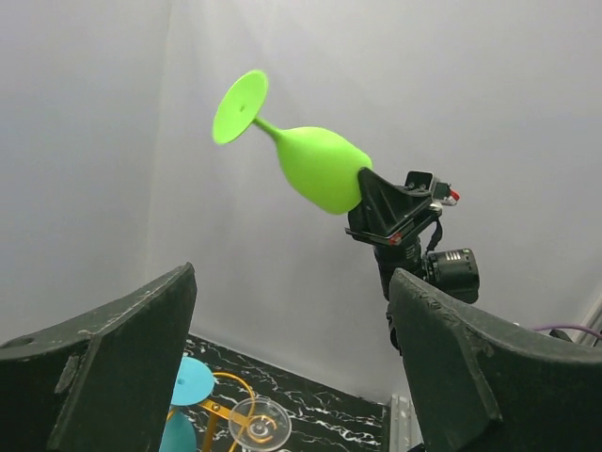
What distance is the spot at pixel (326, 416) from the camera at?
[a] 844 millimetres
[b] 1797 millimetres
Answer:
a
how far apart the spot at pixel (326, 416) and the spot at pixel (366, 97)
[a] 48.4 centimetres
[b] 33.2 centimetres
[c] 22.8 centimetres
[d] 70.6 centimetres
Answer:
d
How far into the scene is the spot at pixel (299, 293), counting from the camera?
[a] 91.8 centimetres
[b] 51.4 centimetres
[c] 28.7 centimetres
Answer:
a
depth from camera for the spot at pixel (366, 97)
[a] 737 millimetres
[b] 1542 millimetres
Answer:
a
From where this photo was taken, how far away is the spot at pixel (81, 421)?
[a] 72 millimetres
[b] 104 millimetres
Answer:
a
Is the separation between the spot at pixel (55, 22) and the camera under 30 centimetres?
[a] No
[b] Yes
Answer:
a
